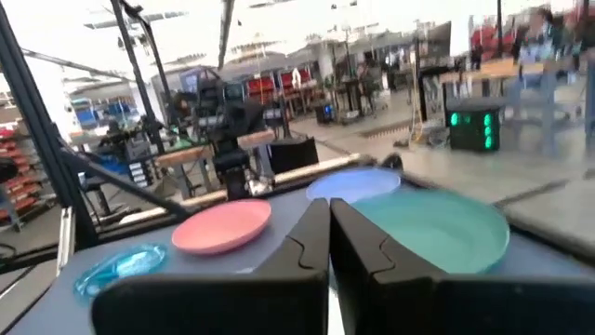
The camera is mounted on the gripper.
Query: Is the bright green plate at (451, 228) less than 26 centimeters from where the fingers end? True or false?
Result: false
